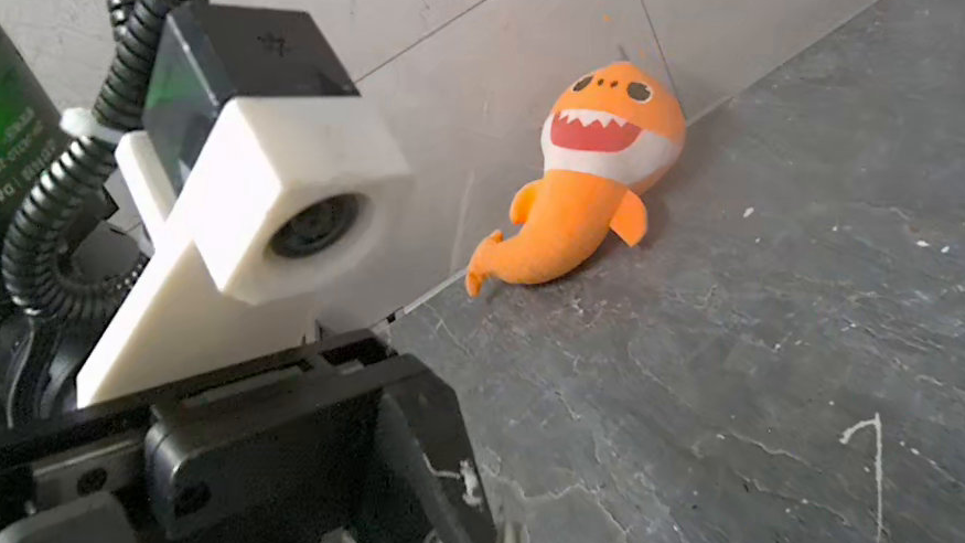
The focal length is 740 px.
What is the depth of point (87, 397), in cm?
16.4
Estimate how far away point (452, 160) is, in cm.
74.9
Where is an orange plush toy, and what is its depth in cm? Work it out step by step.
Position in the image: (615, 127)
Opposite edges: (538, 283), (650, 76)
Span in the image = sqrt((650 - 538)^2 + (283 - 76)^2) = 235 px
True span ≈ 18.7 cm
Distance = focal length * true span / span in the image = 740 * 18.7 / 235 = 58.9 cm
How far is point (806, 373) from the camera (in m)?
0.446
